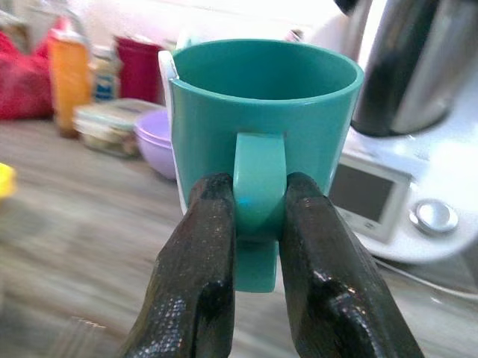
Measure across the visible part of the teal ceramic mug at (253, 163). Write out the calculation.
True span ≈ 7.0 cm
Endpoints: (177, 175), (340, 151)
Span in pixels = √((340 − 177)² + (175 − 151)²) = 165 px
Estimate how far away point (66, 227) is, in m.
0.29
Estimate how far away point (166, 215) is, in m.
0.34
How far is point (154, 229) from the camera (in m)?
0.32
